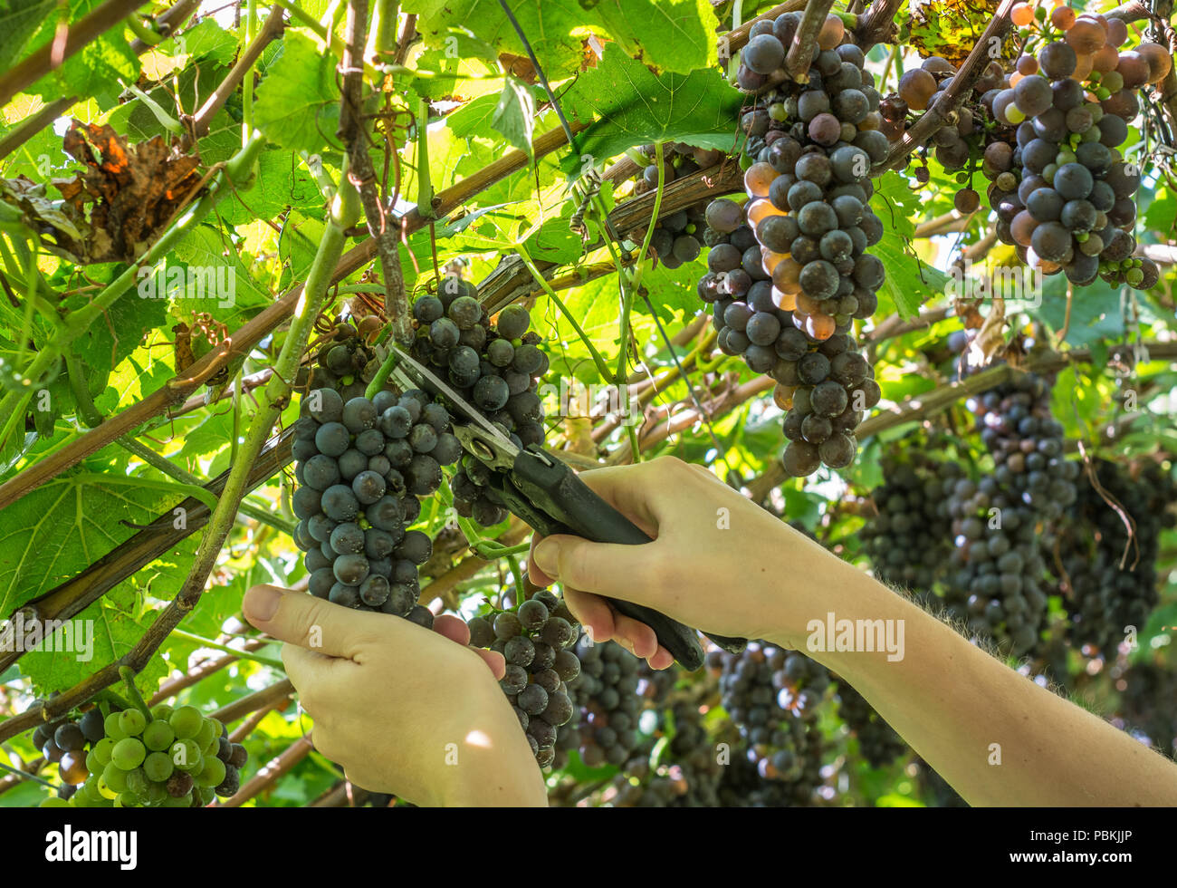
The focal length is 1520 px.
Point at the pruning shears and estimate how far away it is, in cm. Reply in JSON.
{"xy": [554, 504], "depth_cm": 69.4}
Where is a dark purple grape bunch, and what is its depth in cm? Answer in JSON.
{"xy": [804, 243], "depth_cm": 67.4}
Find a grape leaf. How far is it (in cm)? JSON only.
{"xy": [647, 109], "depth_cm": 75.1}
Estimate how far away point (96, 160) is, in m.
0.654
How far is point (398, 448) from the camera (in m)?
0.667
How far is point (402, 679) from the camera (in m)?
0.651
